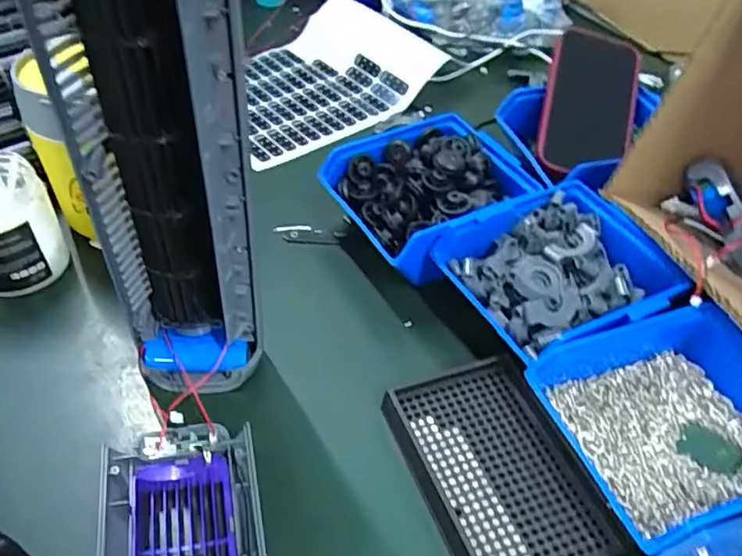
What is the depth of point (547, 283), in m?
0.388
